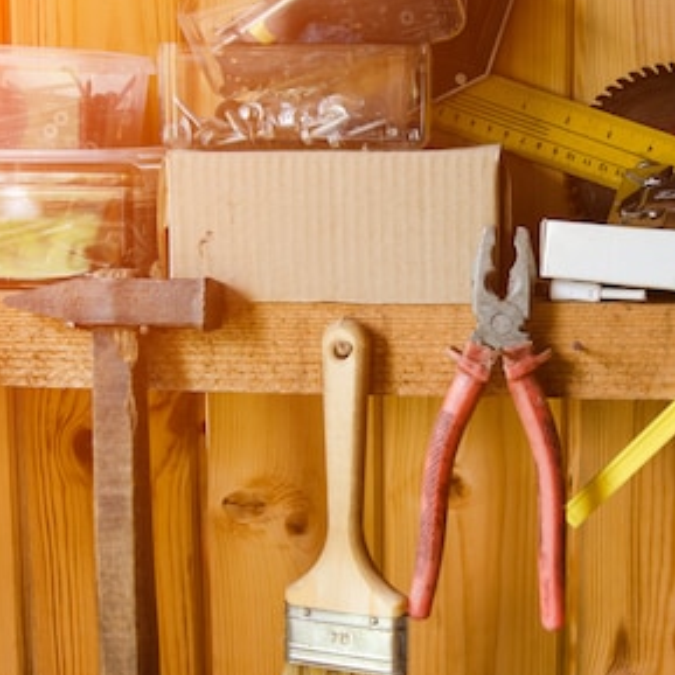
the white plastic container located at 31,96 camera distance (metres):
0.65
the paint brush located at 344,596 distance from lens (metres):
0.60
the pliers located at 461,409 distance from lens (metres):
0.57
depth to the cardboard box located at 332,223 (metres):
0.59
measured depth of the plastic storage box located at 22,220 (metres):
0.61
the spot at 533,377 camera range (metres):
0.57
